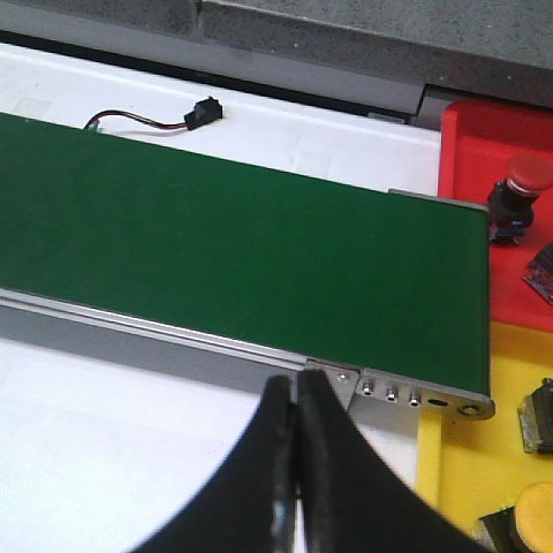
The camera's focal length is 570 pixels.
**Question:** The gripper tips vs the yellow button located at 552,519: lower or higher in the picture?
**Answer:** In the picture, the gripper tips appear higher than the yellow button located at 552,519.

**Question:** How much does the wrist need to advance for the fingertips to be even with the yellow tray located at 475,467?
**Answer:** Still 20.9 centimetres.

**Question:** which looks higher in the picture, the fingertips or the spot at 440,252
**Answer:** The spot at 440,252 is higher in the picture.

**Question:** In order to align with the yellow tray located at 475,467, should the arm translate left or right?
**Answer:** From what I can see, right.

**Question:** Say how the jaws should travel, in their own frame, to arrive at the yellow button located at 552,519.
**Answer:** It's 12.7 centimetres to the right, 15.0 centimetres down and 12.7 centimetres forward.

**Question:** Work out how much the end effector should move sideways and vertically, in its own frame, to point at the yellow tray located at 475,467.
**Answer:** The sideways and vertical offset from the gripper's axis to the yellow tray located at 475,467 is 11.7 centimetres to the right and 18.8 centimetres down.

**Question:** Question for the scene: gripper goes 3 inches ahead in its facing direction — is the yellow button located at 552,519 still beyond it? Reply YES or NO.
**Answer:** YES

